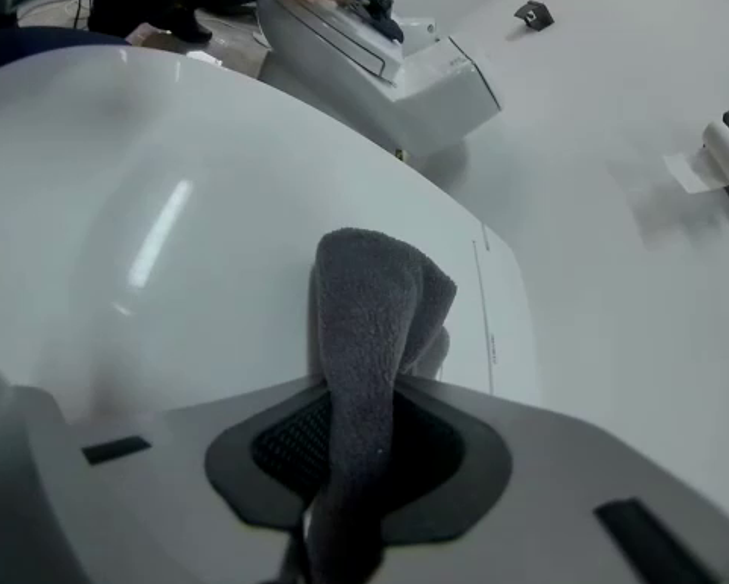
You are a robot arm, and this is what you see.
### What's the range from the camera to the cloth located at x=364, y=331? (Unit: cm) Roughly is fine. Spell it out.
Ten centimetres.

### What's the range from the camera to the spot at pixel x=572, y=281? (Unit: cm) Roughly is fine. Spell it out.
Thirty-nine centimetres.

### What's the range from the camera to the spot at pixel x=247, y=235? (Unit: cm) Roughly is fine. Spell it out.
Ten centimetres.

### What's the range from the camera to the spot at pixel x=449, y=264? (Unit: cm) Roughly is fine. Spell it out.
Twenty-one centimetres.

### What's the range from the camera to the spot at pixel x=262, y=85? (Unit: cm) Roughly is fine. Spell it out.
Twelve centimetres.

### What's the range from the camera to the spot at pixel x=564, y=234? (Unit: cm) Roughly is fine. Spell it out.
Forty-two centimetres.

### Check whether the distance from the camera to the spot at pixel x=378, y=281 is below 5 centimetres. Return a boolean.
False

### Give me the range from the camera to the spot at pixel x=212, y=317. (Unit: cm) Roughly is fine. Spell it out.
Nine centimetres.

